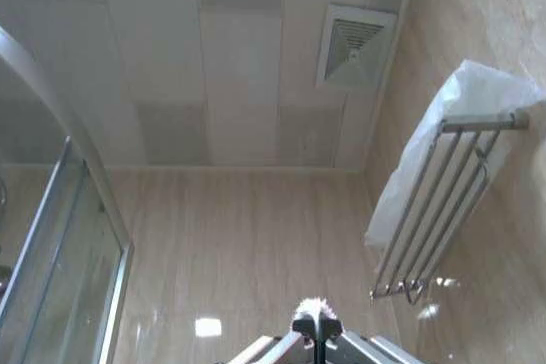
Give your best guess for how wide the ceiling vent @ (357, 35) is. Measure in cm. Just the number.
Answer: 27.2
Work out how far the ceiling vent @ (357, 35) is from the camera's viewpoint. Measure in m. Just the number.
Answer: 1.259
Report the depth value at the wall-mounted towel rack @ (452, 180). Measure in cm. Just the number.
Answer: 76.5
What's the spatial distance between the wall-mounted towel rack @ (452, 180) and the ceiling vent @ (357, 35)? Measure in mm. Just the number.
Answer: 694
